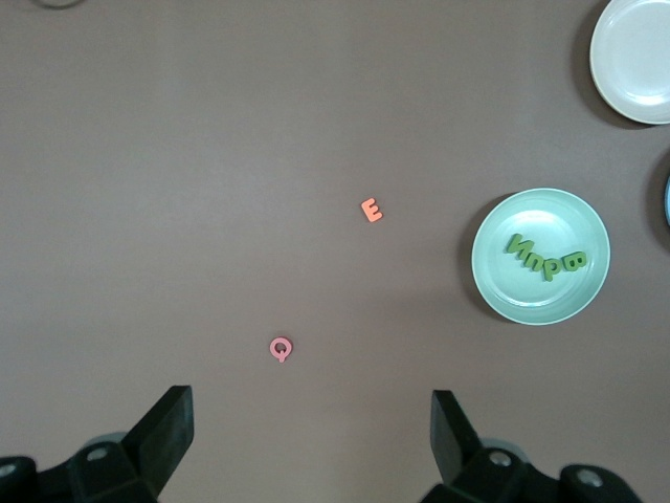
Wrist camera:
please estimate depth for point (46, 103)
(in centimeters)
60.1 centimeters

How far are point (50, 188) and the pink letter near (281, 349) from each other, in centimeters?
42.9 centimeters

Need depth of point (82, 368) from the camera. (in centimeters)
64.0 centimeters

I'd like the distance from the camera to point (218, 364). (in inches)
25.0 inches

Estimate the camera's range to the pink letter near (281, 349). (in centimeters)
62.6 centimeters

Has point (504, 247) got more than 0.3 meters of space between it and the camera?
yes

